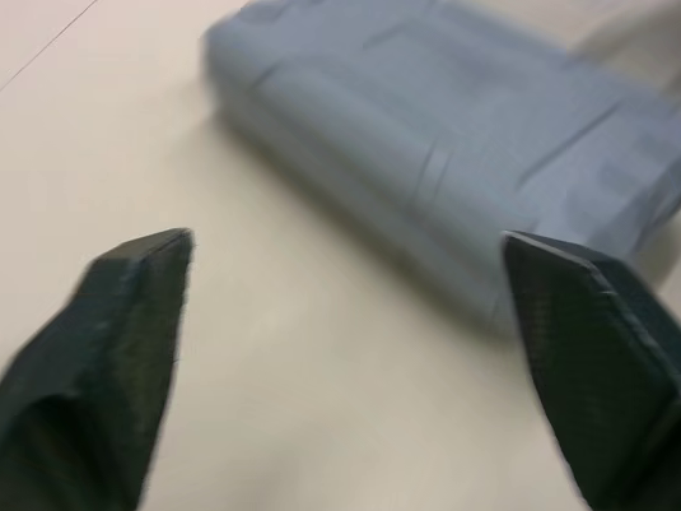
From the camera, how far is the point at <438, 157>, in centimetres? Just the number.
18.3
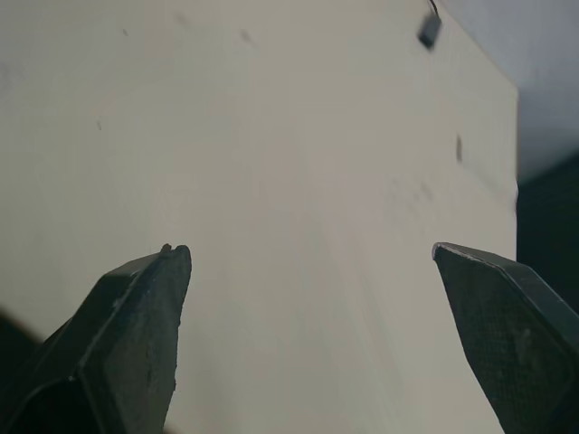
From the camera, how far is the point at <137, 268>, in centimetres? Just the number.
7.5
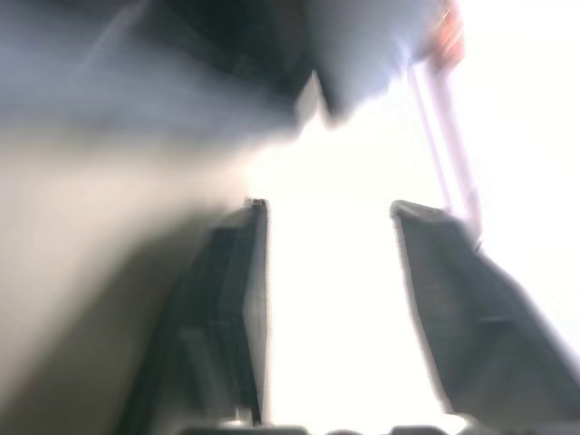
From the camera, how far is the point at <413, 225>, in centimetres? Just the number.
8.4
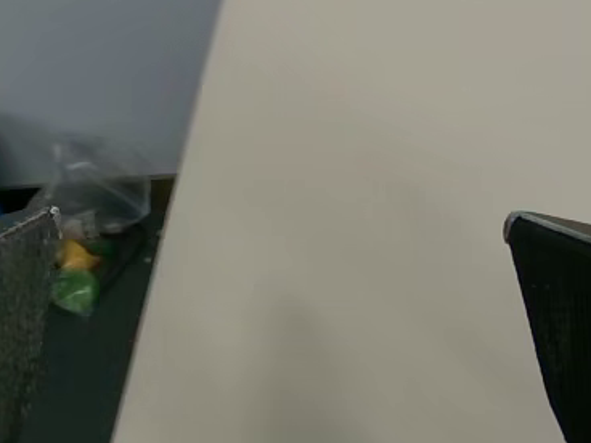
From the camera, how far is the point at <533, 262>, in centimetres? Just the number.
9.6
